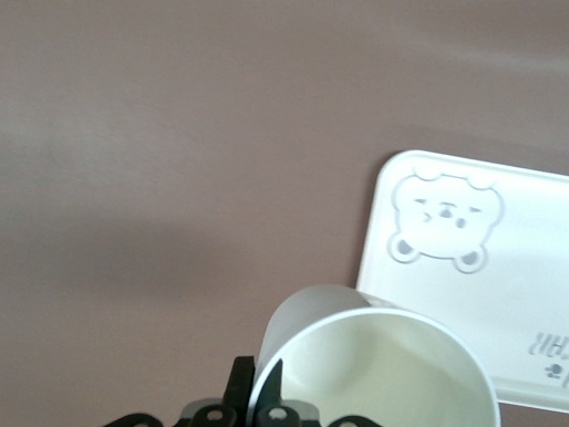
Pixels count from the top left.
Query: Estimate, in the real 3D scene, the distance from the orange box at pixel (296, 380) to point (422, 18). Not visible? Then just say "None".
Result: None
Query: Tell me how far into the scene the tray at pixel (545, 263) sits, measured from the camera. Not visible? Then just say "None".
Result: Around 0.396 meters.
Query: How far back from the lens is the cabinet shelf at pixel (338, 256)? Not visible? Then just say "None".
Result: None
